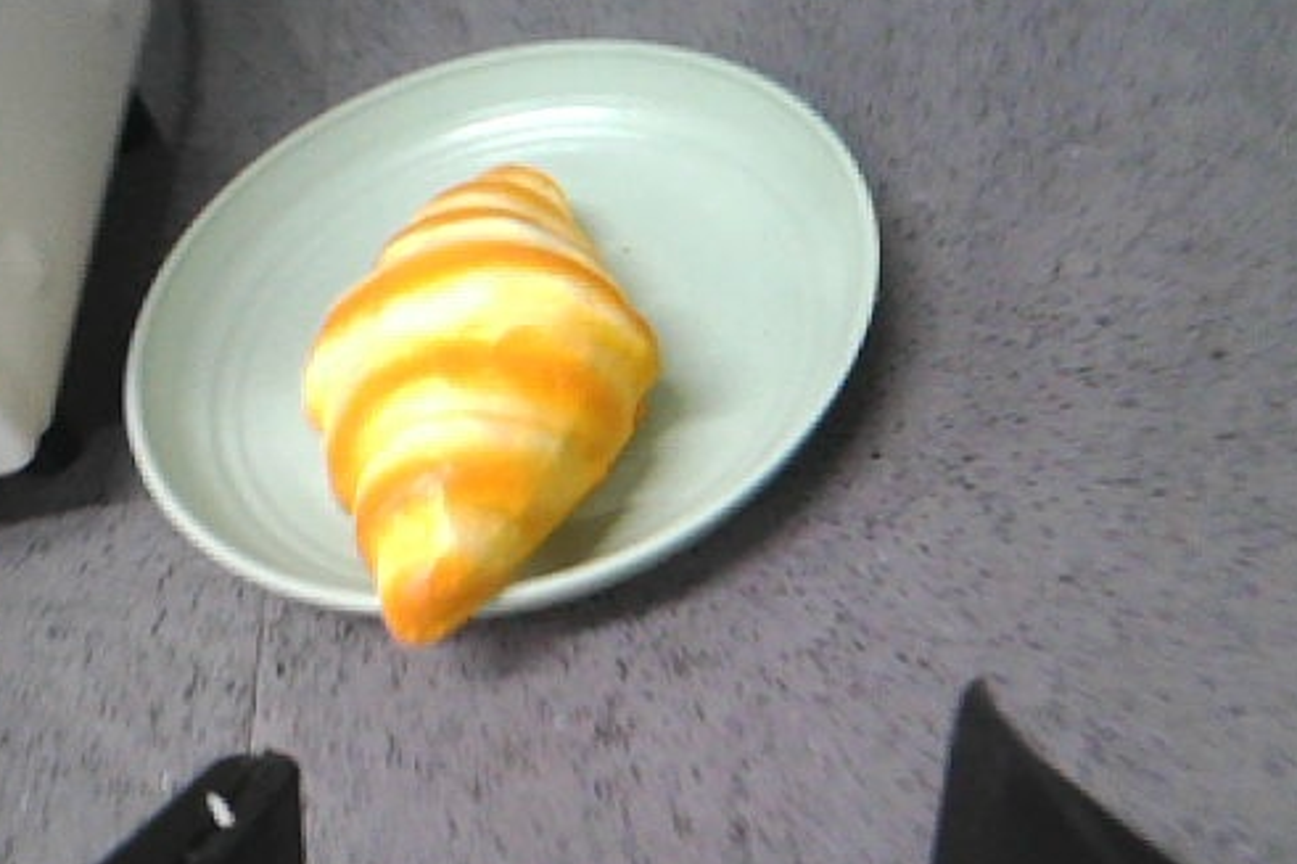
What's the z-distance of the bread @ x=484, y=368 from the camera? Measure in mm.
274
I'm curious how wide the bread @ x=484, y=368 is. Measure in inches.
3
